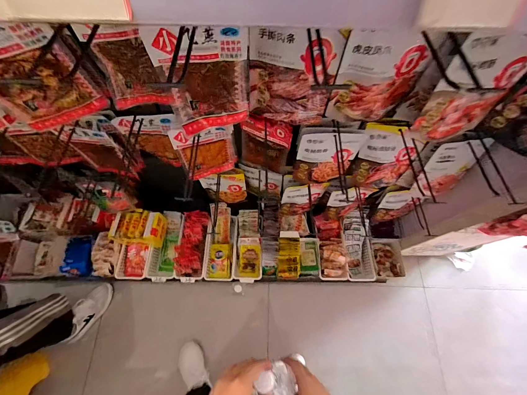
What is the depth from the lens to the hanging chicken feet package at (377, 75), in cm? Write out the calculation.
Edges: (326, 115), (419, 32)
Actual size across the line of sight ≈ 24.8 cm
Size in the image = √((419 - 326)² + (115 - 32)²) = 125 px
Focal length ≈ 250 px
Depth = focal length · actual size / size in the image = 250 · 24.8 / 125 = 49.6 cm
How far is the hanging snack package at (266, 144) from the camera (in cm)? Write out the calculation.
Edges: (240, 126), (292, 137)
Actual size across the line of sight ≈ 16.3 cm
Size in the image = √((292 - 240)² + (137 - 126)²) = 53 px
Depth = focal length · actual size / size in the image = 250 · 16.3 / 53 = 76.9 cm
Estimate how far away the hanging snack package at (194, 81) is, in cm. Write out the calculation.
Edges: (190, 26), (190, 136)
Actual size across the line of sight ≈ 19.7 cm
Size in the image = 136 - 26 = 110 px
Depth = focal length · actual size / size in the image = 250 · 19.7 / 110 = 44.8 cm
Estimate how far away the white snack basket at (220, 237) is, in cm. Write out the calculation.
Edges: (224, 203), (218, 281)
Actual size across the line of sight ≈ 35.7 cm
Size in the image = √((224 - 218)² + (281 - 203)²) = 78 px
Depth = focal length · actual size / size in the image = 250 · 35.7 / 78 = 114.4 cm
